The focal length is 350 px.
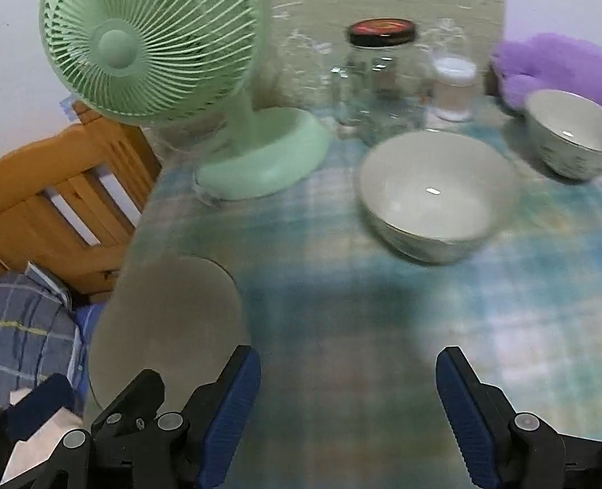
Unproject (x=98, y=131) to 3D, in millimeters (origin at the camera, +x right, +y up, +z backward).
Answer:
(-322, 178, -458)

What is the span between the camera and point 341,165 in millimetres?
380

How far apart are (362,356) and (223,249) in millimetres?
173

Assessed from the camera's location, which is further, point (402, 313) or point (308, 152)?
point (308, 152)

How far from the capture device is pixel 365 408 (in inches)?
8.41

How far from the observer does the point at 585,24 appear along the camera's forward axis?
0.30 metres

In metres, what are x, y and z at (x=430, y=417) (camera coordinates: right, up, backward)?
(0.083, -0.114, -0.198)

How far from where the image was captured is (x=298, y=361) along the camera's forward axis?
0.814 ft

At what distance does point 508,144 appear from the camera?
349 millimetres

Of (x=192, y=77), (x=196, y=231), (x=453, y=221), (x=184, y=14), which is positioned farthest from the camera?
(x=196, y=231)

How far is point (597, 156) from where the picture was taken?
0.23 m

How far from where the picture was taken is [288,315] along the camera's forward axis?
0.28 m

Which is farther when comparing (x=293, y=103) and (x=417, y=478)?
(x=293, y=103)

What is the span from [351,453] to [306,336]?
0.314 ft

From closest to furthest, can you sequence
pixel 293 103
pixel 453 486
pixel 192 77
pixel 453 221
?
1. pixel 453 486
2. pixel 192 77
3. pixel 453 221
4. pixel 293 103

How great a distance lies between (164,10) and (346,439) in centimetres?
31.5

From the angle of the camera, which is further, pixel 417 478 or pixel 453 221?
pixel 453 221

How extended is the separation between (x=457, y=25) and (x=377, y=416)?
1.536ft

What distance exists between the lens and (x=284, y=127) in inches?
16.49

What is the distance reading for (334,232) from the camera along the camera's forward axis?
0.32m

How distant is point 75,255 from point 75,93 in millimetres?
582

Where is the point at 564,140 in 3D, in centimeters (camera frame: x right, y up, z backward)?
(23.4, 10.1, -24.0)

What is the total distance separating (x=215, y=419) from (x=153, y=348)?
0.604 feet
